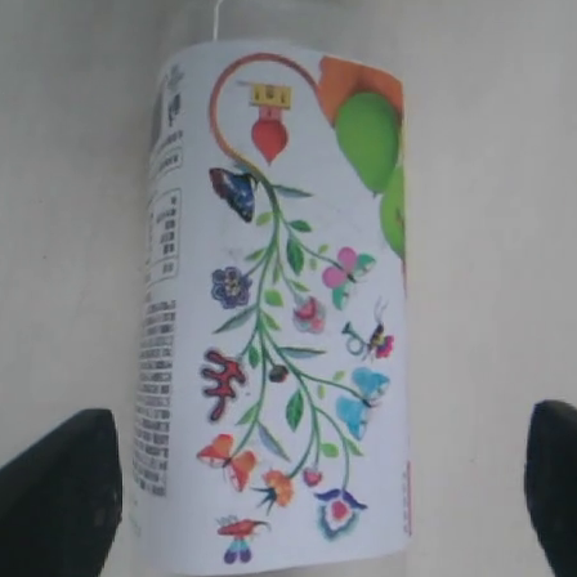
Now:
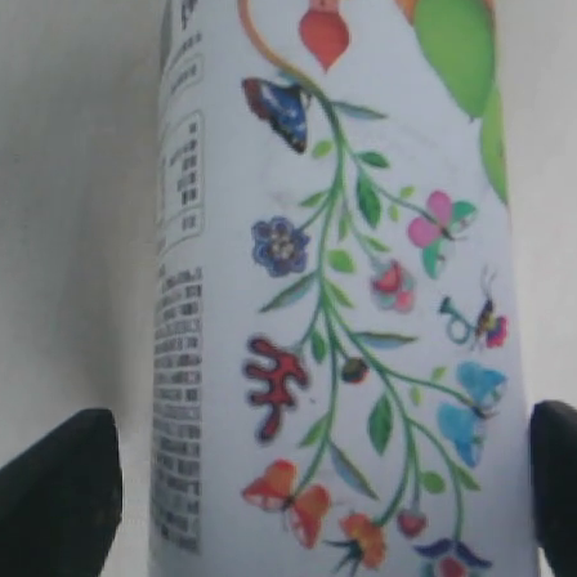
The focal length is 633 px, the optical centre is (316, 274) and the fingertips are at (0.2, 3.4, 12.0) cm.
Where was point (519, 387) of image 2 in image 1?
[401, 386]
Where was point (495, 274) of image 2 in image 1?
[385, 306]
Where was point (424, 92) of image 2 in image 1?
[340, 176]
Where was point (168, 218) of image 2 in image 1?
[153, 260]
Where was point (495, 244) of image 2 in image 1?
[388, 284]
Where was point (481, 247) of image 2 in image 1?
[376, 287]
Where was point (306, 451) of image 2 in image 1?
[241, 428]
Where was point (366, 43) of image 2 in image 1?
[300, 142]
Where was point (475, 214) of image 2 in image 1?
[374, 263]
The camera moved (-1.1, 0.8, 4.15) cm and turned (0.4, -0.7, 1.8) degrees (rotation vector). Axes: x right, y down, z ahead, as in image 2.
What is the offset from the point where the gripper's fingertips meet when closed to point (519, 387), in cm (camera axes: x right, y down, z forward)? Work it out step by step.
In image 1: (401, 386)
Lens distortion: small
Corrected for the turn = (401, 386) rotated by (-0.4, 0.7, -1.8) degrees = (413, 388)
Shift in x = 413 - 519 = -106 px
Pixels from centre = 413 - 316 = 97 px
Depth = (focal length * move right - pixels from centre * move ahead) / shift = (633 * (-1.1) - 97 * 4.15) / (-106) = (-696.3 - 402.55) / (-106) = -1098.85 / (-106) = 10.4 cm
Right of the camera = (x - centre x) * depth / focal length = (519 - 316) * 10.4 / 633 = 3.3 cm
Down from the camera = (y - centre y) * depth / focal length = (387 - 274) * 10.4 / 633 = 1.9 cm
Offset = (right, down, depth) - fingertips = (3.3, 1.9, 10.4) - (0.2, 3.4, 12.0) = (3.1, -1.5, -1.6) cm
Is that point where the fingertips would close? no
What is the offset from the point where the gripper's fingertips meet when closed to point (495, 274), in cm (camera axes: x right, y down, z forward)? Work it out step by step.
In image 1: (385, 306)
Lens distortion: small
Corrected for the turn = (385, 306) rotated by (-0.4, 0.7, -1.8) degrees = (394, 308)
Shift in x = 394 - 495 = -101 px
Pixels from centre = 394 - 316 = 78 px
Depth = (focal length * move right - pixels from centre * move ahead) / shift = (633 * (-1.1) - 78 * 4.15) / (-101) = (-696.3 - 323.7) / (-101) = -1020 / (-101) = 10.1 cm
Right of the camera = (x - centre x) * depth / focal length = (495 - 316) * 10.1 / 633 = 2.9 cm
Down from the camera = (y - centre y) * depth / focal length = (274 - 274) * 10.1 / 633 = 0.0 cm
Offset = (right, down, depth) - fingertips = (2.9, 0.0, 10.1) - (0.2, 3.4, 12.0) = (2.7, -3.4, -1.9) cm
Is that point where the fingertips would close? no
